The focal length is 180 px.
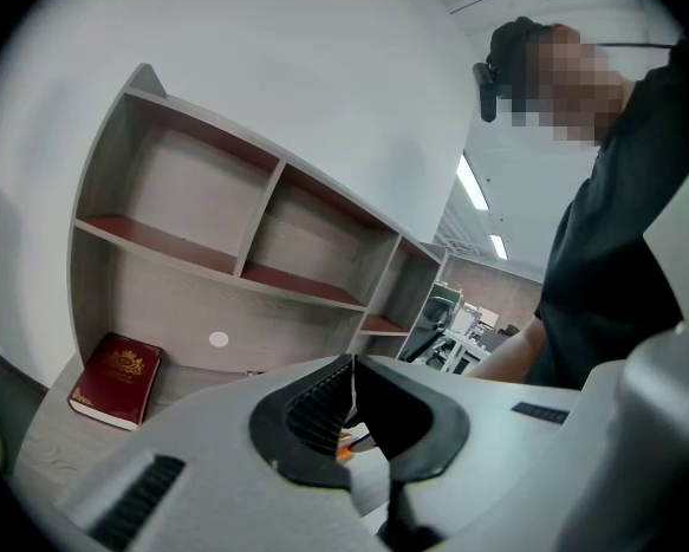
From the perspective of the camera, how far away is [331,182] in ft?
0.978

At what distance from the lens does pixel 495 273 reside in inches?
147.16

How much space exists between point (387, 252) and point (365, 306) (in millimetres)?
149

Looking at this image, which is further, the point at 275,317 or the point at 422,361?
the point at 422,361

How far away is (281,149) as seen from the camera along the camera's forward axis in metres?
0.336

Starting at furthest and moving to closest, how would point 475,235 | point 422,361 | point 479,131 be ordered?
point 475,235
point 422,361
point 479,131

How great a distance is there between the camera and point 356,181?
0.455 m

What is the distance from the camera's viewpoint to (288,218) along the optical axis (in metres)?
0.407

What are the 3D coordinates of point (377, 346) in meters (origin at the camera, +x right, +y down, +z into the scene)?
(0.133, 0.291, 0.696)

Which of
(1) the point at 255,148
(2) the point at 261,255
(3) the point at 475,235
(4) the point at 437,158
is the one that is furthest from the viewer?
(3) the point at 475,235

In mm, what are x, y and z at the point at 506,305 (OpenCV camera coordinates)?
(3928, 765, 3417)

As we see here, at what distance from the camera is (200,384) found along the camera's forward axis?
0.350 m

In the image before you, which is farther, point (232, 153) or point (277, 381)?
point (232, 153)

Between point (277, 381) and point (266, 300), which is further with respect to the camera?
point (266, 300)

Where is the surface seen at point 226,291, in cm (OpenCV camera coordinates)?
(-28.1, 3.8, 38.3)

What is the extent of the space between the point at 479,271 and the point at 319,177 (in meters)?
5.225

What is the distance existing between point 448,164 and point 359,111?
48.6cm

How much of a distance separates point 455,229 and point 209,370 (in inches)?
181.38

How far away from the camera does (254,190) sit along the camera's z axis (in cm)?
34.5

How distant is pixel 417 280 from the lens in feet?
2.069

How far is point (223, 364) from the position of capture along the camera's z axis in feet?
1.412

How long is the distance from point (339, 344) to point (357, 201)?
1.240 ft

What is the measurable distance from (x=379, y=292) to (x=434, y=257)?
230mm
